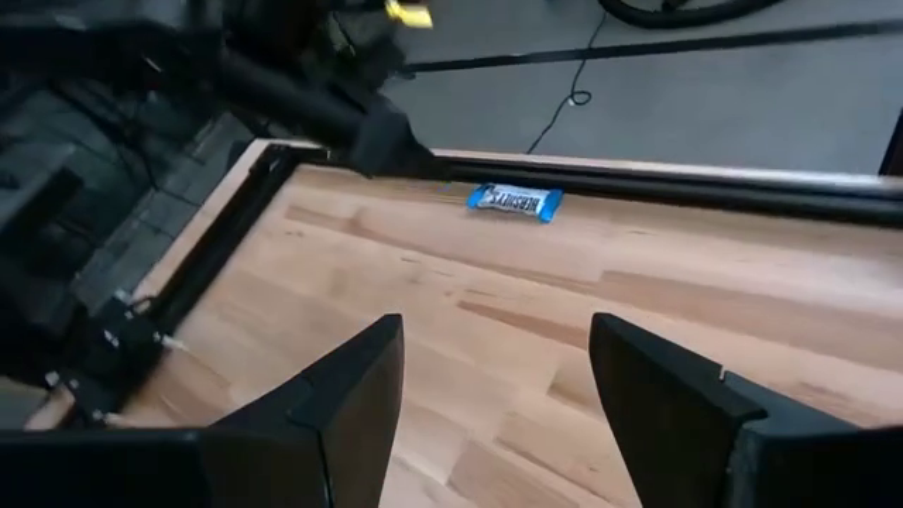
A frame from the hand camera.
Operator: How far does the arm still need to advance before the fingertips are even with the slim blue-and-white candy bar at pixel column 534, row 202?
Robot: 33.2 centimetres or so.
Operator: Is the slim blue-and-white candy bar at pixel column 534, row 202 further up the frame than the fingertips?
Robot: Yes.
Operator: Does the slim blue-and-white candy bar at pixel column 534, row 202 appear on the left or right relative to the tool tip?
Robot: Going by the photo, right.
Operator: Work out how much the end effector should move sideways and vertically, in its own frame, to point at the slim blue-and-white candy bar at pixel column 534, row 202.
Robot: You'd move 5.9 centimetres right and 5.2 centimetres down.
